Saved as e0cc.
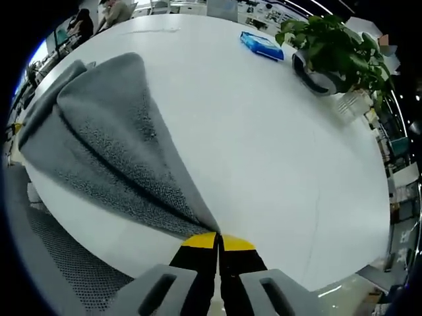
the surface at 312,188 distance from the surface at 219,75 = 9.4 inches.
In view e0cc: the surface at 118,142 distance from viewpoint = 4.8 inches.
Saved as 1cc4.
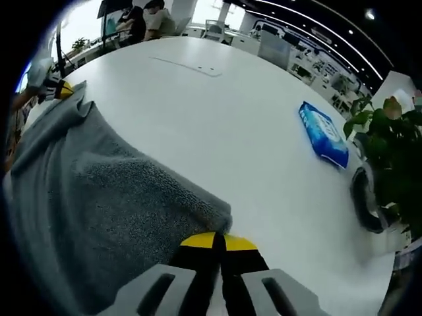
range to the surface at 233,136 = 7.4 inches.
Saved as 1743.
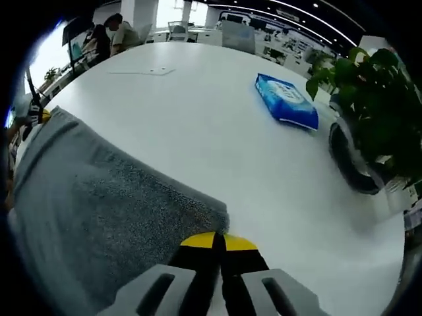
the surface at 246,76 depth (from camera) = 13.0 inches.
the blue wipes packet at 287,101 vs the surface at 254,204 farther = The blue wipes packet at 287,101.
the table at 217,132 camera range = 7.4 inches.
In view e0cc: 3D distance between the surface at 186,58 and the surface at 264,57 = 9.7 inches.
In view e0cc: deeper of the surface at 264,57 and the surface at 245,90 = The surface at 264,57.
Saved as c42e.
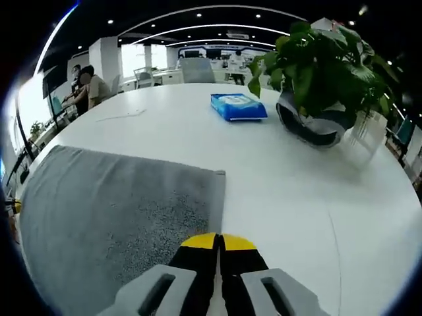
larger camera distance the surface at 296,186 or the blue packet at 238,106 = The blue packet at 238,106.
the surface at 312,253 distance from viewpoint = 3.8 inches.
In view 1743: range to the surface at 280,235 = 4.9 inches.
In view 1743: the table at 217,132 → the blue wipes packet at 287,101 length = 6.0 inches.
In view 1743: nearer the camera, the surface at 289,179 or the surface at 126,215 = The surface at 126,215.
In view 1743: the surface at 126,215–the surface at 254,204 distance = 5.2 inches.
